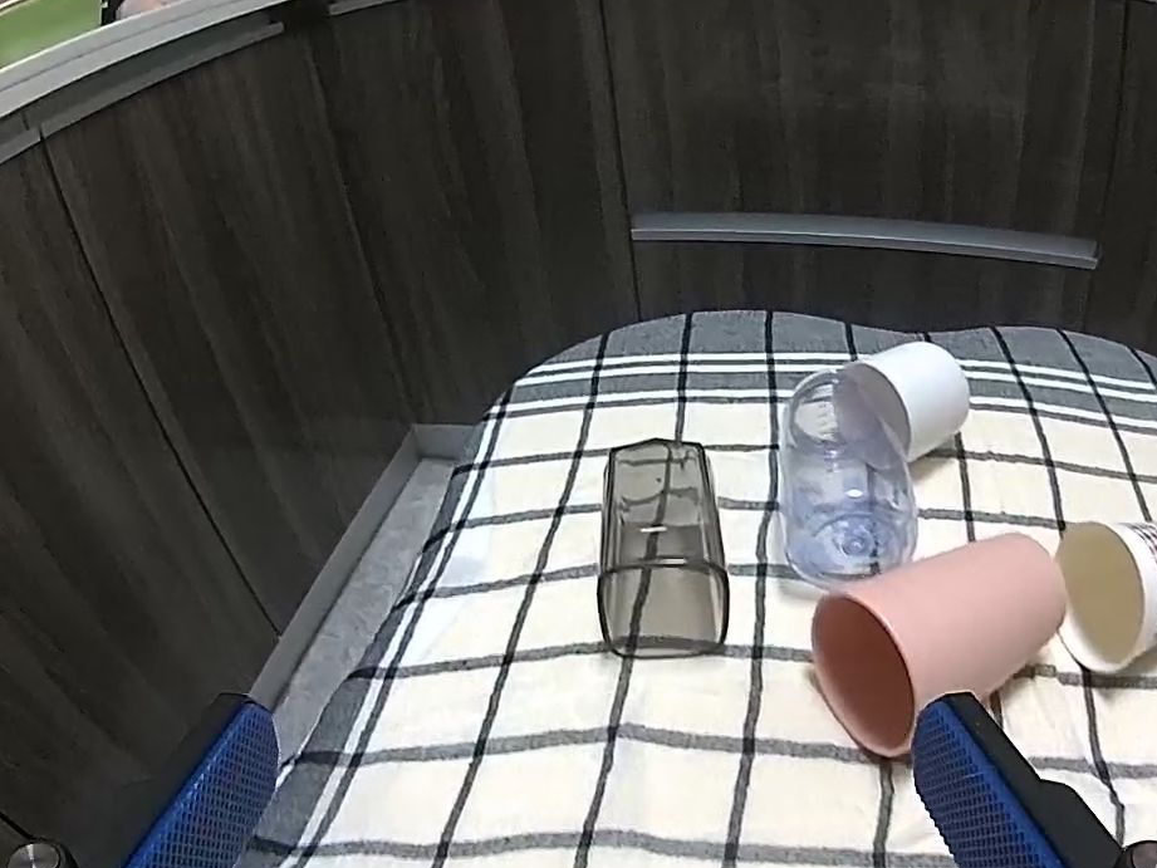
Q: To crop this photo so the plaid paper cup located at [1150, 589] is cut out but the pink cup located at [936, 633] stays in, which side should be trimmed: left or right?
A: Right
Q: If I add a logo on one half, which half makes it overlap the pink cup located at [936, 633], left or right?
A: Right
Q: If every pixel's x is replaced by image width minus x, does the plaid paper cup located at [1150, 589] then sit to the left or right of the smoky square tumbler located at [661, 552]?
A: Left
Q: After turning this image a quarter turn counterclockwise, is the smoky square tumbler located at [661, 552] below or above the white cup located at [912, 398]?
A: Below
